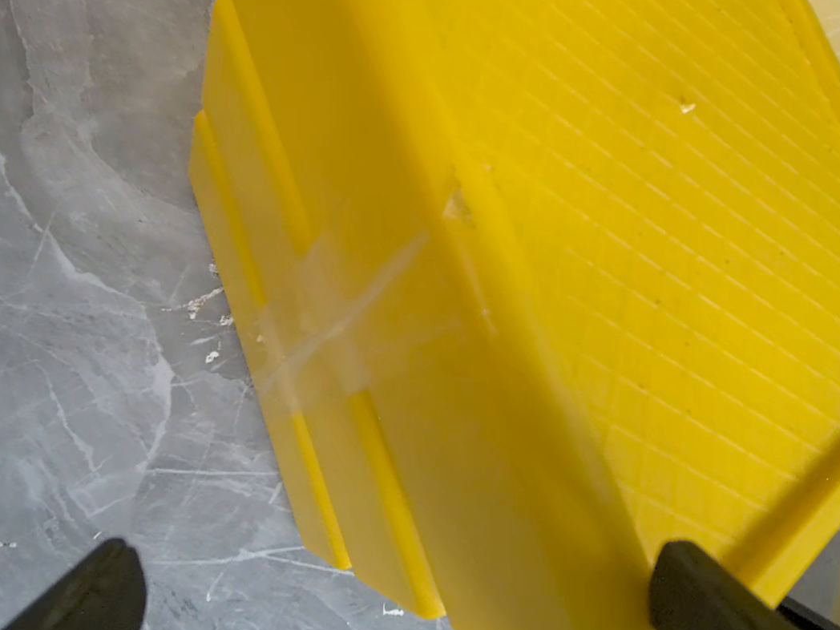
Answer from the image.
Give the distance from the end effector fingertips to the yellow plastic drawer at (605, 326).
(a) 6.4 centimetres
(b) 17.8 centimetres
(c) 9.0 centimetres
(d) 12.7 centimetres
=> a
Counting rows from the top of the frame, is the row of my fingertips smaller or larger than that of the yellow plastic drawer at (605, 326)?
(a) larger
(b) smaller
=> a
